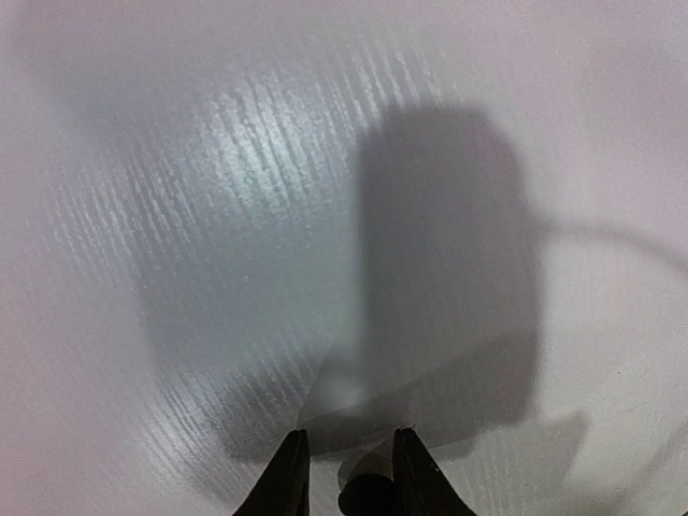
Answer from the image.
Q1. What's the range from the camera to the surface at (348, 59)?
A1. Around 2.9in.

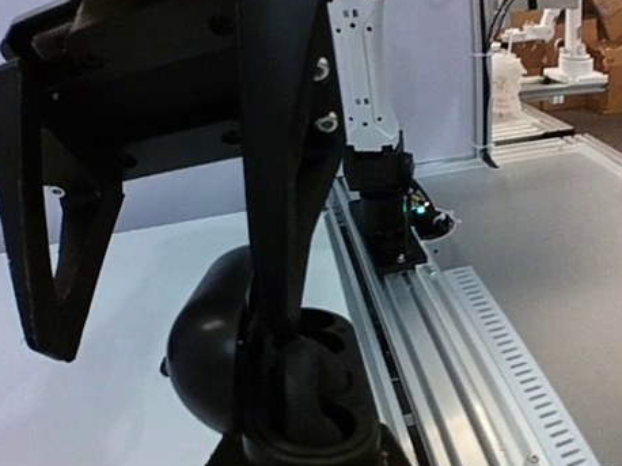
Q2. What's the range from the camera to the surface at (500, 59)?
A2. Around 37.6in.

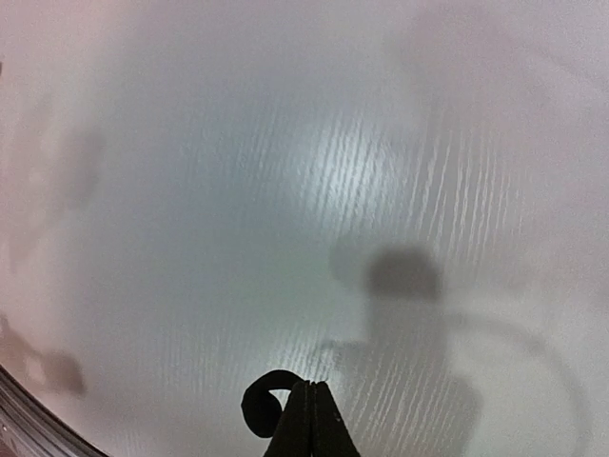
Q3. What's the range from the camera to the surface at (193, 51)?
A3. Around 7.9in.

